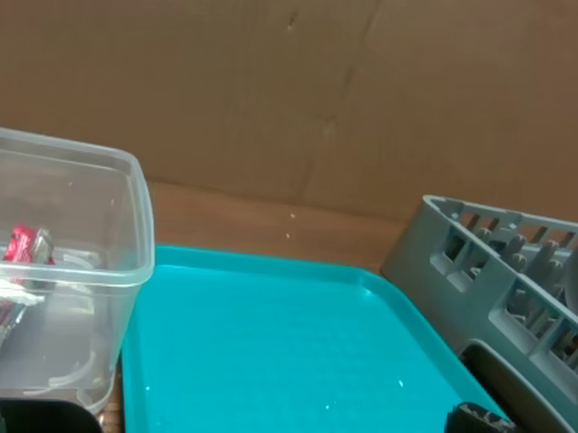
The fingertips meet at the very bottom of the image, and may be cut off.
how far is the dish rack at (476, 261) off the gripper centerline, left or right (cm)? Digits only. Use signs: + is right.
24.6
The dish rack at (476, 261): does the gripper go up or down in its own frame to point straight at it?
down
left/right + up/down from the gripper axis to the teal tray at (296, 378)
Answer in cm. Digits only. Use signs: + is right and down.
(5.6, 17.1)
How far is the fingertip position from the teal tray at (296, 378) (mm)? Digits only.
278
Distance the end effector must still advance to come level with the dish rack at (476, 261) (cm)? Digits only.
33.4
